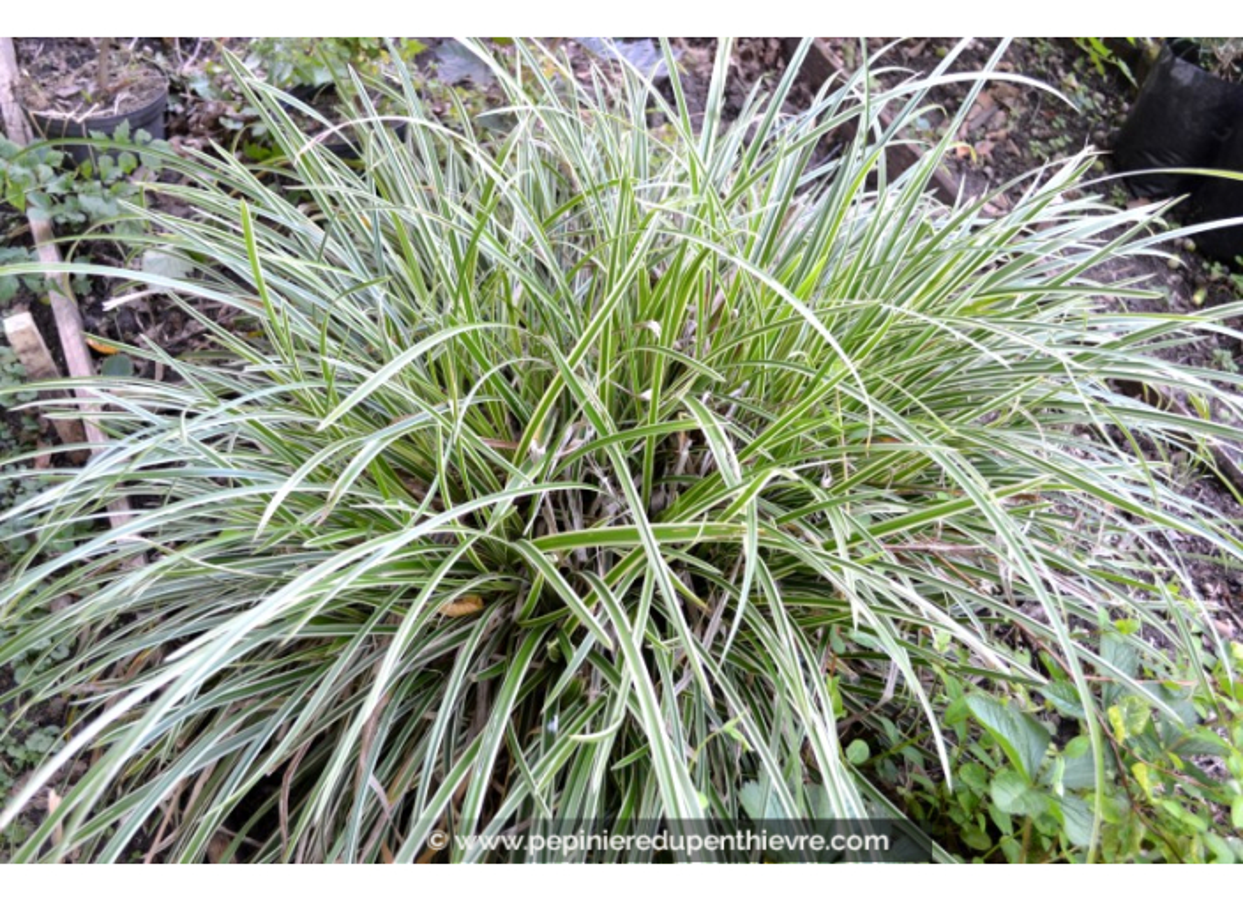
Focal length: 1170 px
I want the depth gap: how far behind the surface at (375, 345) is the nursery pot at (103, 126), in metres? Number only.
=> 0.28
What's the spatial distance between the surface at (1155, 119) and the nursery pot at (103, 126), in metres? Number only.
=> 1.50
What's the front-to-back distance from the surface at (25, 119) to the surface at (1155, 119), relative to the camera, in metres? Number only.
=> 0.35
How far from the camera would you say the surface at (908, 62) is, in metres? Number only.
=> 1.92
